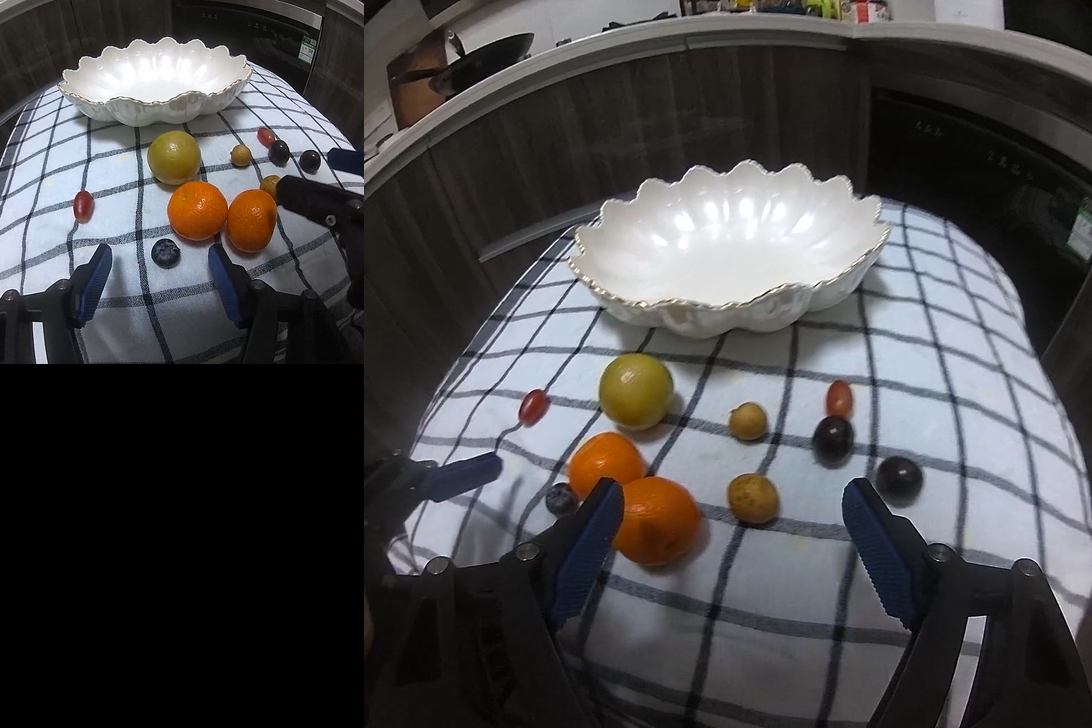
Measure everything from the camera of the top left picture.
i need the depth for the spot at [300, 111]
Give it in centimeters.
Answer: 28.3
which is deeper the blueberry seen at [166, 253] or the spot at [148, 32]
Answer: spot at [148, 32]
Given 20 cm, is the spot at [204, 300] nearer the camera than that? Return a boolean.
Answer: true
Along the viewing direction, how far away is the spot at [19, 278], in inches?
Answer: 4.4
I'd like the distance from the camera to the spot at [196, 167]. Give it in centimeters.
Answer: 16.6
